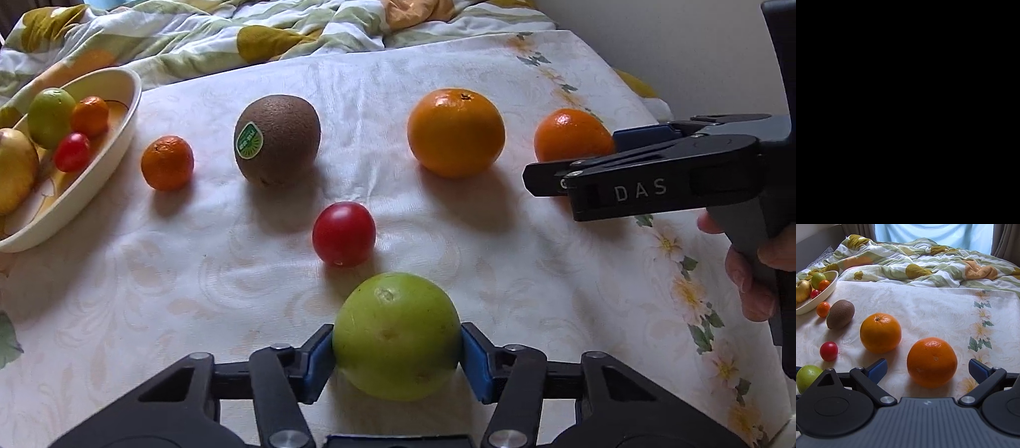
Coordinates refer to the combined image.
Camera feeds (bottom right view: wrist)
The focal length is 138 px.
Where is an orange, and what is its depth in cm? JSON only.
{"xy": [931, 362], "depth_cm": 12.7}
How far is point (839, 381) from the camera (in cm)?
6.4
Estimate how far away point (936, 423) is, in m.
0.043
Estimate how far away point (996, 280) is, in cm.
66.0
